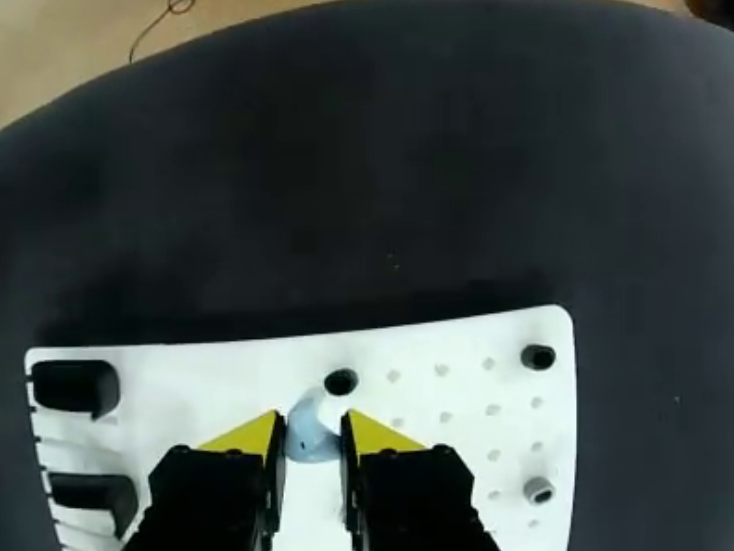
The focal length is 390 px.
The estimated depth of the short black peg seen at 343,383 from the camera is 5.9 in.
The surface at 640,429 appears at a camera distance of 5.7 in.
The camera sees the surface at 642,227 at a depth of 6.2 in.
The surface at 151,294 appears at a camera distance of 7.0 in.
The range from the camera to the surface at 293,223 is 6.9 in.
